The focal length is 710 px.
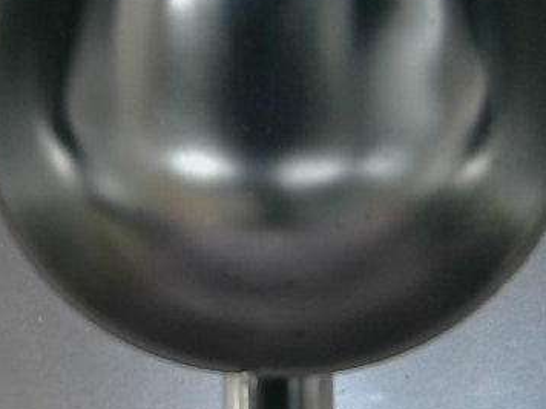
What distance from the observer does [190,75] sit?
0.374 ft

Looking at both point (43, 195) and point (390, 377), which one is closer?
point (43, 195)

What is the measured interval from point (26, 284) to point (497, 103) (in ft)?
0.900

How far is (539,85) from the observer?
133 mm

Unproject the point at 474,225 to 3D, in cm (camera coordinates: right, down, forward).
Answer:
(3.5, 0.4, 12.7)

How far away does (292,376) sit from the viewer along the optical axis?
0.108 meters

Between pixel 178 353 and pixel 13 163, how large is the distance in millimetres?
44

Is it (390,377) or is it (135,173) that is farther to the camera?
(390,377)

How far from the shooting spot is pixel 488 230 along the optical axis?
0.130 metres

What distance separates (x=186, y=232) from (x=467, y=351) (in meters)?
0.305

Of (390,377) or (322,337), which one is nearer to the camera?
(322,337)

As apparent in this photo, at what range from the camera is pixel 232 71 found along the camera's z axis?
114mm

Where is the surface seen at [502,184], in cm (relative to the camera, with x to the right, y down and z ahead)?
(4.1, -0.4, 13.1)

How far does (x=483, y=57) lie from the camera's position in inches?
4.91

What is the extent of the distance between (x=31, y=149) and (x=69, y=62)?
16mm

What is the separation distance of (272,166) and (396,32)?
0.031m

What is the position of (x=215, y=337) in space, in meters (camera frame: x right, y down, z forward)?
(-0.009, 0.021, 0.113)

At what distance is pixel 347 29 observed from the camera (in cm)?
11.7

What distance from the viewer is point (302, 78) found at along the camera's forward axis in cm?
11.5

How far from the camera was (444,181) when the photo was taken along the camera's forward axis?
12.3 cm

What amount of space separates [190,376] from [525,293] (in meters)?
0.184
